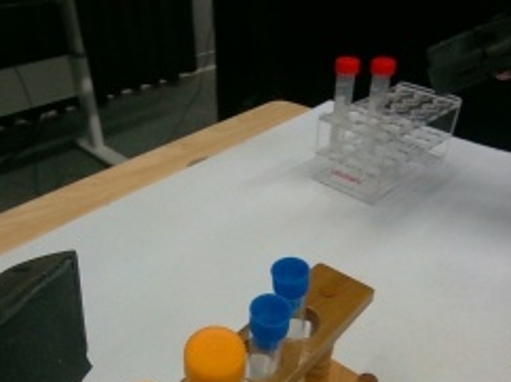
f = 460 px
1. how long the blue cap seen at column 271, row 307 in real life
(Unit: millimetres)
My estimate is 21 millimetres.
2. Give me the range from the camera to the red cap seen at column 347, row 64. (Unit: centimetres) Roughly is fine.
About 42 centimetres from the camera.
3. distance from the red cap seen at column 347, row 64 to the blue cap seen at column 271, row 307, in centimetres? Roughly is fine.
They're about 33 centimetres apart.
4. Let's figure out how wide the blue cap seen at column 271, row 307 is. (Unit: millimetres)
Approximately 14 millimetres.
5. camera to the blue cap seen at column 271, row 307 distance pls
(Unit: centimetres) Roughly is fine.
The blue cap seen at column 271, row 307 sits about 18 centimetres away.
